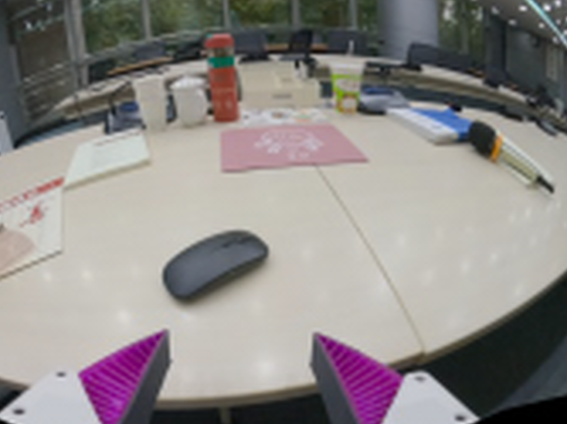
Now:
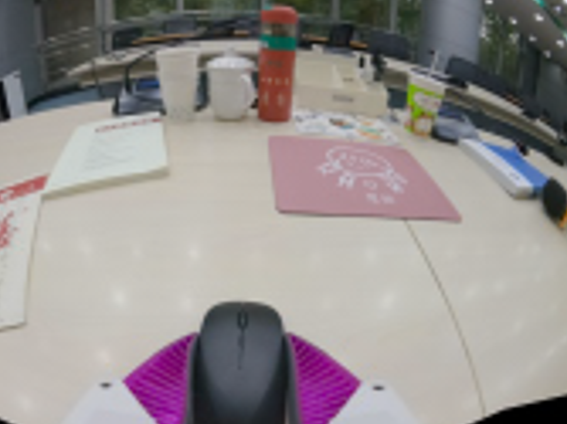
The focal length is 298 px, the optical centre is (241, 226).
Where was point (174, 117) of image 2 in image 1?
[152, 129]
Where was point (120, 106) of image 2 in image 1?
[109, 127]
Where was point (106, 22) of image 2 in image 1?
[80, 56]
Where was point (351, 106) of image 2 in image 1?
[290, 101]
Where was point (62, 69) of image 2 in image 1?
[43, 106]
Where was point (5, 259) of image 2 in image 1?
[42, 225]
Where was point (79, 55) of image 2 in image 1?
[57, 92]
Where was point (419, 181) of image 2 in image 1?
[335, 142]
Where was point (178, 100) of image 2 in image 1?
[153, 116]
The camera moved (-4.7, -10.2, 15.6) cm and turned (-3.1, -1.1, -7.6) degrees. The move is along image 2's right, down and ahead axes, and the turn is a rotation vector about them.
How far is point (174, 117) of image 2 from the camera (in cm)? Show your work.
Same point in image 1: (152, 129)
Lens distortion: too large to triangulate
Depth by eye ≈ 52.0 cm
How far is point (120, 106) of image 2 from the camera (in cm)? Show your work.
Same point in image 1: (109, 127)
Lens distortion: too large to triangulate
Depth by eye ≈ 56.8 cm
